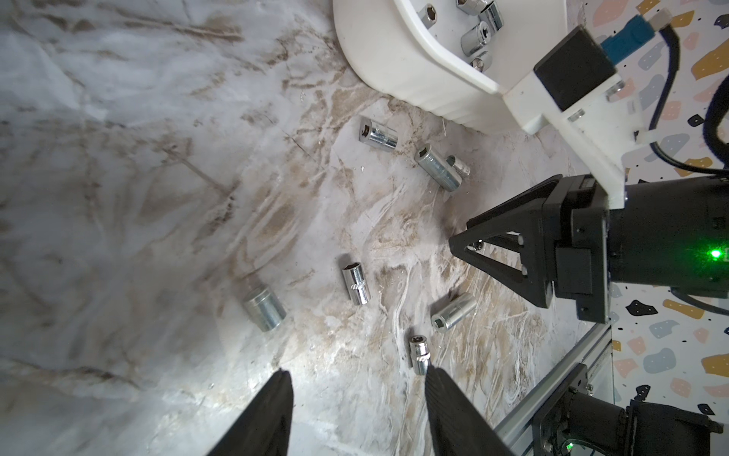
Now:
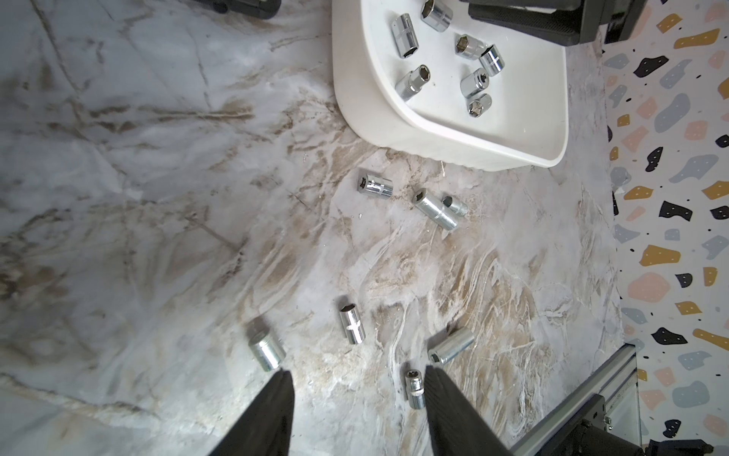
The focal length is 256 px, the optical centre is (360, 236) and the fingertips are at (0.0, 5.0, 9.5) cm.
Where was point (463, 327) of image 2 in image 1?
[465, 293]
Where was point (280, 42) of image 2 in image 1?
out of view
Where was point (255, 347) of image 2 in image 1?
[250, 305]
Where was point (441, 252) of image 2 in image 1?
[443, 215]
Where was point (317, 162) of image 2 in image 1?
[316, 103]
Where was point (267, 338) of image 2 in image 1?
[263, 297]
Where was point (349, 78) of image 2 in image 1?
[356, 2]
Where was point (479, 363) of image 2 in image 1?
[479, 331]
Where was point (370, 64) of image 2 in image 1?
out of view
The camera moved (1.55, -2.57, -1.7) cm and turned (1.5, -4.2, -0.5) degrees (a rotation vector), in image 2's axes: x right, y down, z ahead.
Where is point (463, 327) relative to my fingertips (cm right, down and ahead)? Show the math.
Same point in image 1: (465, 293)
Lens distortion: small
With the camera's turn undone = (465, 293) rotated by (-1.5, 4.2, 0.5) degrees = (488, 303)
Parallax in x = 488 - 463 = 25 px
Pixels from centre = 488 - 360 = 128 px
Depth = (focal length · move right - pixels from centre · move ahead) / parallax = (256 · 1.55 - 128 · (-1.7)) / 25 = (396.8 - (-217.6)) / 25 = 614.4 / 25 = 24.6 cm
Right of the camera ≈ 9.9 cm
Down from the camera ≈ 8.1 cm
Offset = (right, down, depth) - fingertips = (9.9, 8.1, 24.6) - (0.0, 5.0, 9.5) = (9.9, 3.1, 15.1) cm
If I closed now, would that point be between the fingertips? no
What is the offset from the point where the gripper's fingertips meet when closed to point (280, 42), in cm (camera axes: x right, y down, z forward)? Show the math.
Same point in image 1: out of view, so can't triangulate
Depth ≈ 17.5 cm
Right of the camera ≈ -5.4 cm
Down from the camera ≈ -12.5 cm
Offset = (right, down, depth) - fingertips = (-5.4, -12.5, 17.5) - (0.0, 5.0, 9.5) = (-5.4, -17.5, 8.0) cm
If I closed now, would that point be between the fingertips? no
